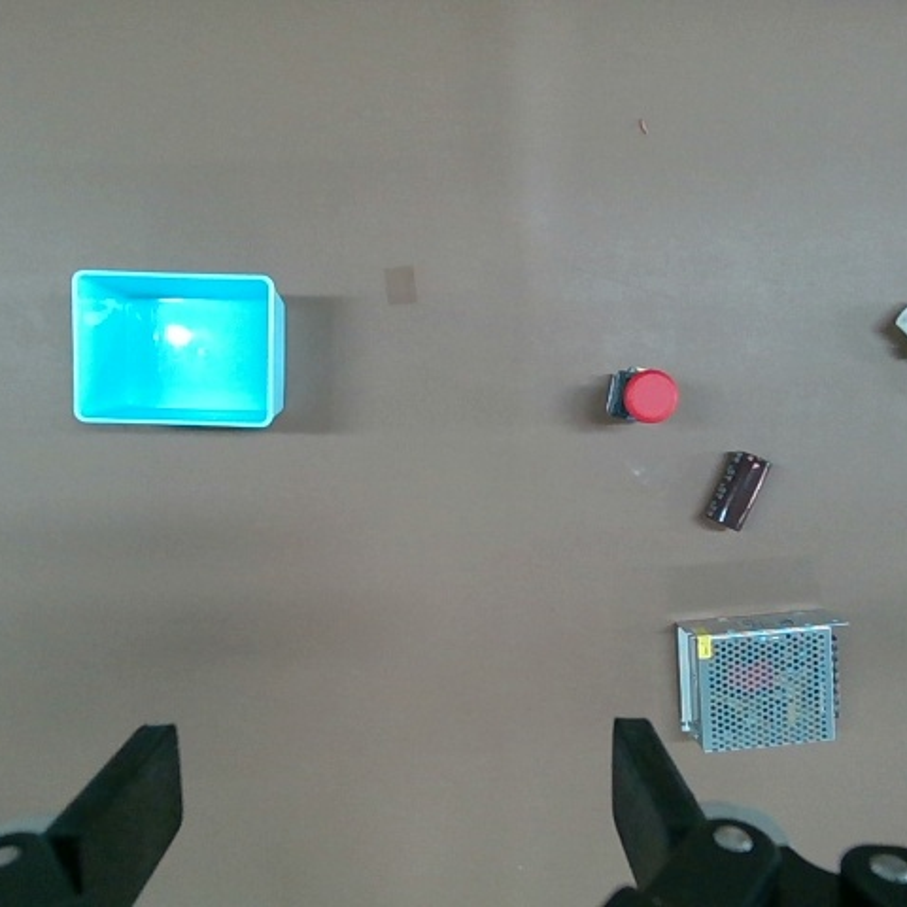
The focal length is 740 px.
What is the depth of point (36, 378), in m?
0.591
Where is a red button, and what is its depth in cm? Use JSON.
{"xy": [652, 392], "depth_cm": 52.4}
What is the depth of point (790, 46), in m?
0.574
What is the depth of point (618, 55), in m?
0.574
